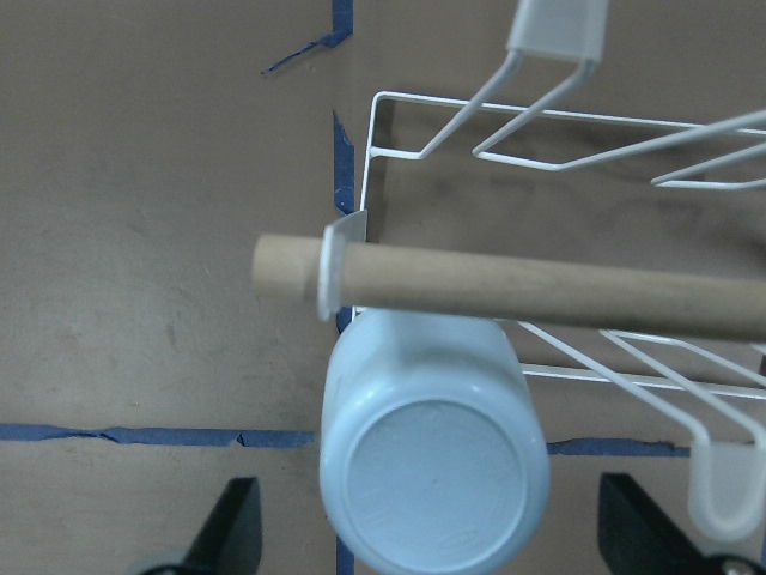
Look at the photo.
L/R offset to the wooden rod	Left by 1.2 cm
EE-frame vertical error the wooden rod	Up by 6.6 cm
